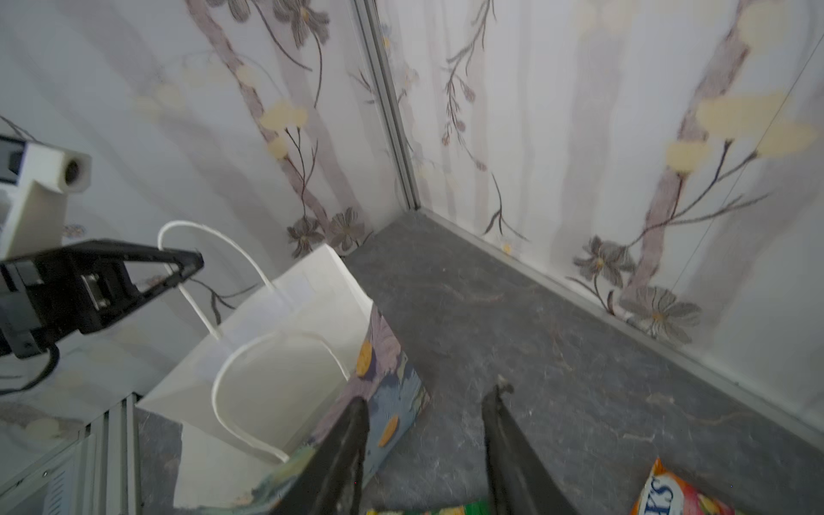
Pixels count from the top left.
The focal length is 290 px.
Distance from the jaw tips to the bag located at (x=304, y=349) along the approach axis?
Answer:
228 mm
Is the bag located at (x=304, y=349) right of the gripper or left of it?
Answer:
Left
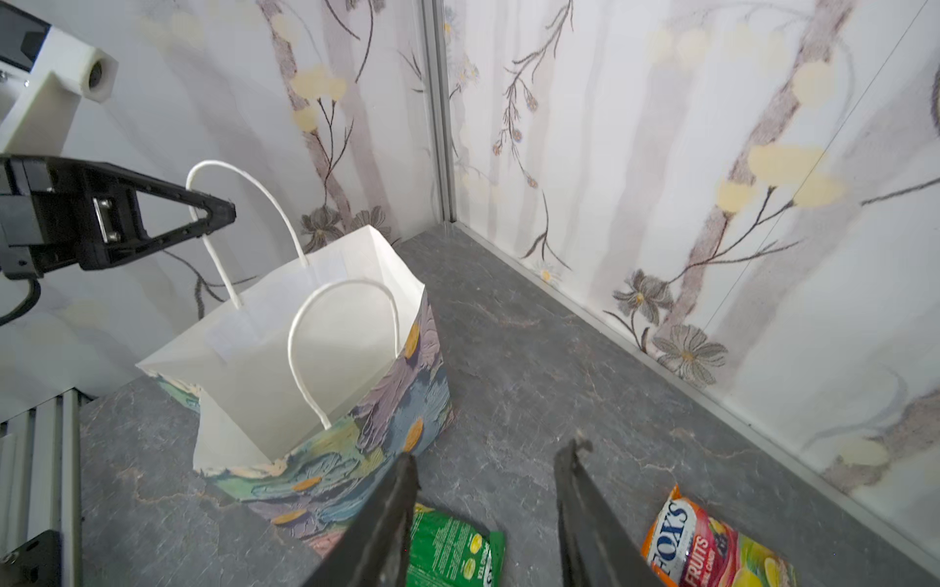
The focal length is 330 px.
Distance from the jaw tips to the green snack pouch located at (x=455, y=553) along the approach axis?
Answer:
133 mm
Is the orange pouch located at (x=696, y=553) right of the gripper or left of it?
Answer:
Right
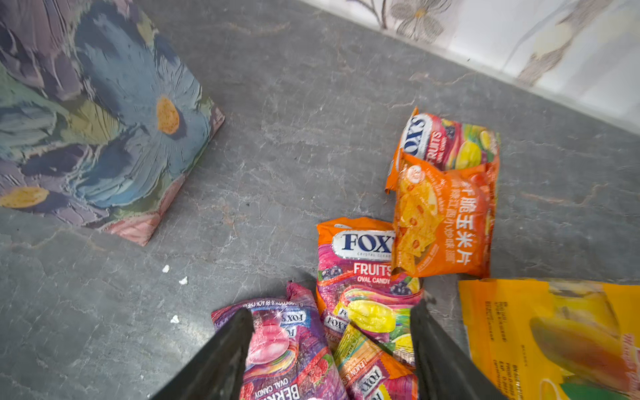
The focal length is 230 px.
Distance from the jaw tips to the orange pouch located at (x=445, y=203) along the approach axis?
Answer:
154 mm
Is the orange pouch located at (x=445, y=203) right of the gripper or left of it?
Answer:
Right
